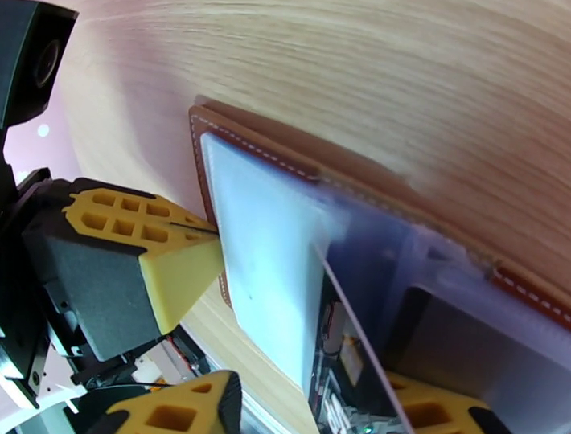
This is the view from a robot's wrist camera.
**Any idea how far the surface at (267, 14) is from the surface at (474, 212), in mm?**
~62 millimeters.

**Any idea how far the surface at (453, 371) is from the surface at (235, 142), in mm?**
~85 millimeters.

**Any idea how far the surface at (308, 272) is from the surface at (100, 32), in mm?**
~183 millimeters.

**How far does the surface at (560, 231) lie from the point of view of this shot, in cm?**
~4.3 centimeters.

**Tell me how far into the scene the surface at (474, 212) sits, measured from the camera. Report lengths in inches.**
~2.2 inches.

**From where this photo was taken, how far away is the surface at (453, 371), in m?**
~0.068 meters.

